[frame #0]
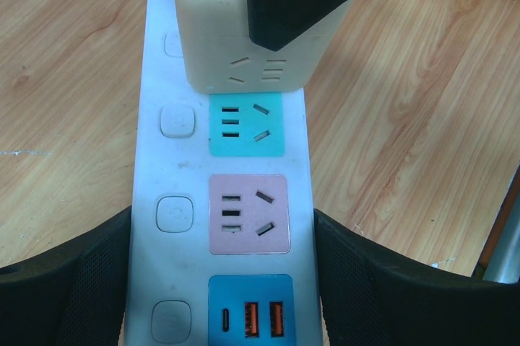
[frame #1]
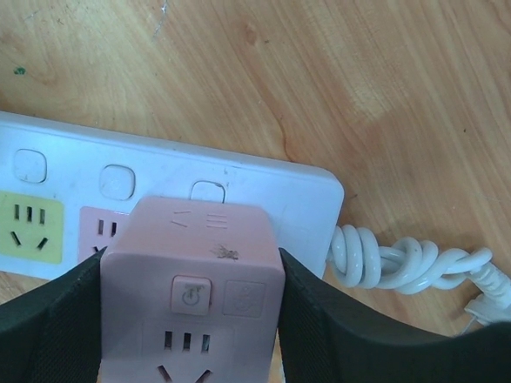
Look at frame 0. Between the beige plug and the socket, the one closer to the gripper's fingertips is the socket.
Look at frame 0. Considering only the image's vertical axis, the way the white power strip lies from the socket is down.
